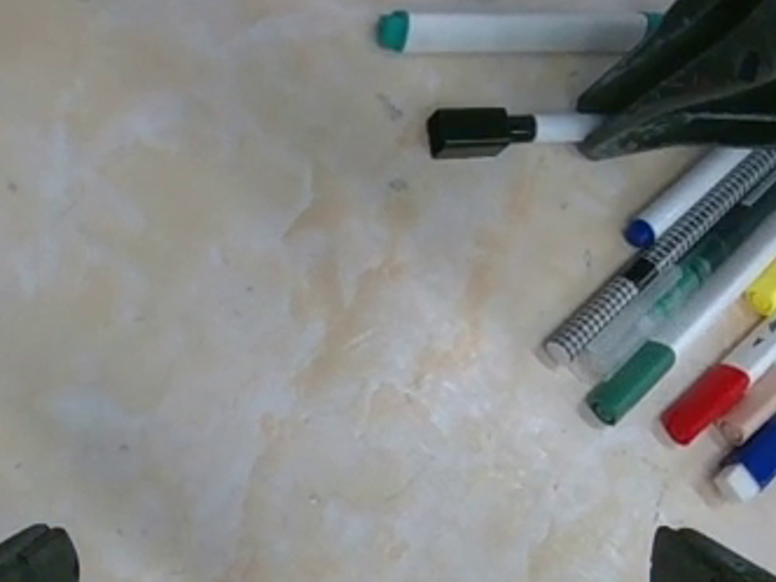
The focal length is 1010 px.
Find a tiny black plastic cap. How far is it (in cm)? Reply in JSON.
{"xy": [475, 134], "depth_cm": 31.5}
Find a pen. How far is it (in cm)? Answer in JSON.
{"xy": [751, 468], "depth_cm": 32.6}
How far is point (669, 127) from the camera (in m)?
0.315
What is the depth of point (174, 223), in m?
0.297
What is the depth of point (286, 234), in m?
0.306
